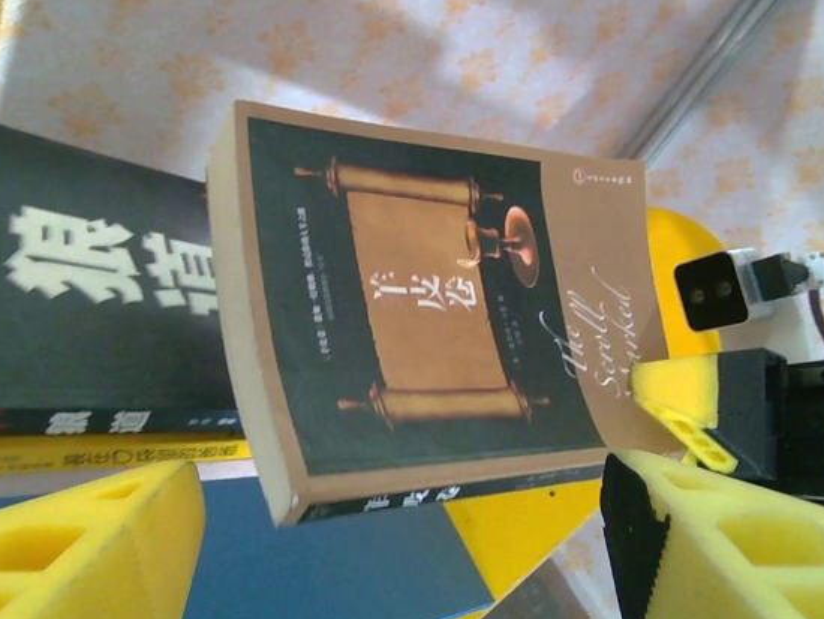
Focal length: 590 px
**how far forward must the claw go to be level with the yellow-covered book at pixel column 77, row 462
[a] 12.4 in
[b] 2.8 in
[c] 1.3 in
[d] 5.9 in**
b

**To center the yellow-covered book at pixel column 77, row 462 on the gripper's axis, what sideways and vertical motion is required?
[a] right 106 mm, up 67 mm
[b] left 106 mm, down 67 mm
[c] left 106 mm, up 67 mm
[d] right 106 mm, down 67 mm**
b

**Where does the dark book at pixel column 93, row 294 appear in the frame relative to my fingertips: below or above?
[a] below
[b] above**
b

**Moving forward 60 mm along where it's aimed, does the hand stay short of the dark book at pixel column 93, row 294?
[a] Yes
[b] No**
a

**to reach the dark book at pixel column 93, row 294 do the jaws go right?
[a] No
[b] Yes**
a

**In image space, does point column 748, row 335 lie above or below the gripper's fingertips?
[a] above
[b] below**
a

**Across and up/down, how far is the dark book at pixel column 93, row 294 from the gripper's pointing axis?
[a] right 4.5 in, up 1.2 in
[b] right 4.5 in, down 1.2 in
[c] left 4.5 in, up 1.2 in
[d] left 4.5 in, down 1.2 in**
d

